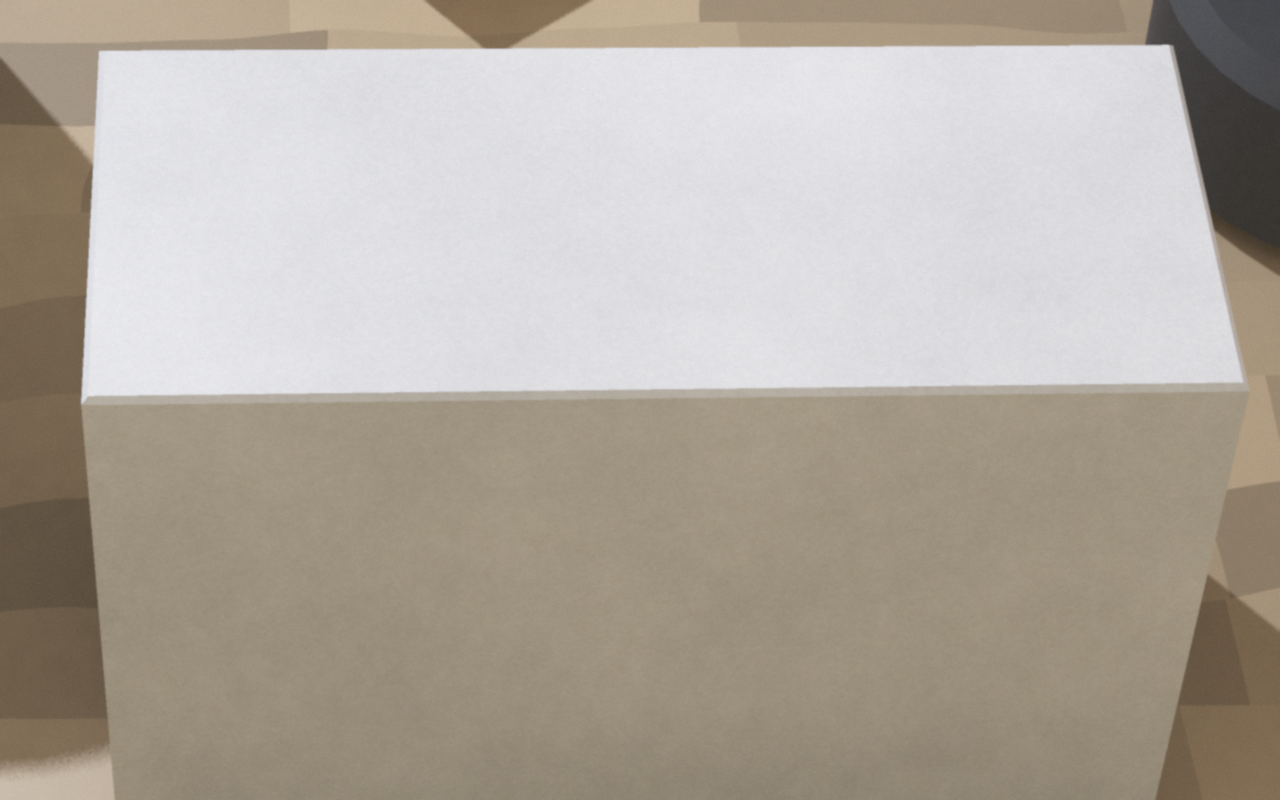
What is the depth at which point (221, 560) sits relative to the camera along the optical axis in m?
0.503

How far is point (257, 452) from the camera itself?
48.9 cm

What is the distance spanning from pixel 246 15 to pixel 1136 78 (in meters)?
0.188

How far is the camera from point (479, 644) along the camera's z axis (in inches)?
20.41

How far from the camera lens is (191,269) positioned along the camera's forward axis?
1.627 ft

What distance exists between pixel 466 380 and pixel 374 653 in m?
0.050

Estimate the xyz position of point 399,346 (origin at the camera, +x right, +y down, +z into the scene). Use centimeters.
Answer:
(-3.0, -0.7, 48.9)

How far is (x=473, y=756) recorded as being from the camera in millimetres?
536

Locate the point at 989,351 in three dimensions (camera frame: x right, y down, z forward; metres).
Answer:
(0.043, -0.006, 0.493)

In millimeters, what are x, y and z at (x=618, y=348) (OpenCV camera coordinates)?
(-3, -6, 490)

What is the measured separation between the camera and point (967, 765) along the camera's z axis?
54.4cm

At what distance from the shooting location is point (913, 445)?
0.495m

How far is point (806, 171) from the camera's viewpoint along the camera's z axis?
0.513 meters

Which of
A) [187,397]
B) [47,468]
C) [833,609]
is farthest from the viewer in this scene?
[47,468]

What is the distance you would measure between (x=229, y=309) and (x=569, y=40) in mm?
179

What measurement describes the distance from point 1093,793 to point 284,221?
0.141 m

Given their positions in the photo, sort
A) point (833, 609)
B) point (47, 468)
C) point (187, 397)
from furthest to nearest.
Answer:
1. point (47, 468)
2. point (833, 609)
3. point (187, 397)

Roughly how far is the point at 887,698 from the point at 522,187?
0.086m

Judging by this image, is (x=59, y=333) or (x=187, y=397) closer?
(x=187, y=397)

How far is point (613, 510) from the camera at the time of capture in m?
0.500

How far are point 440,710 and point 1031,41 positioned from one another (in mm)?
193

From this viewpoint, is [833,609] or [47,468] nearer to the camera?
[833,609]

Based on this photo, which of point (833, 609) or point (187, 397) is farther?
point (833, 609)
